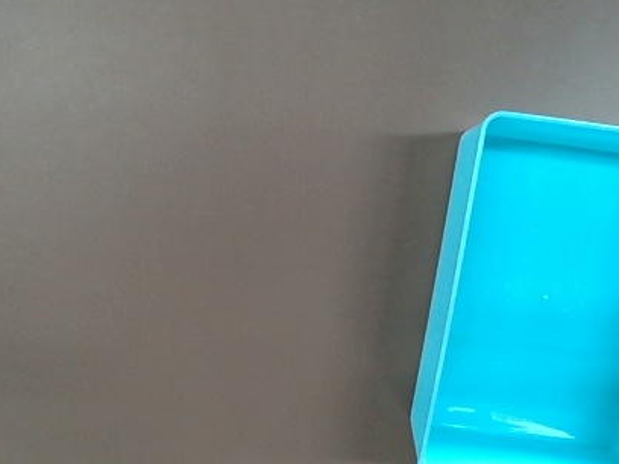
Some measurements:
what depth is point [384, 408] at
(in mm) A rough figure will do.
596 millimeters
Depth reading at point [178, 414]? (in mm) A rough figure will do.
596 millimeters
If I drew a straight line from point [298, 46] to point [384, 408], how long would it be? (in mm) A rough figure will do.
365 millimeters
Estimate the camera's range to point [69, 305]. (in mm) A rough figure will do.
580 millimeters
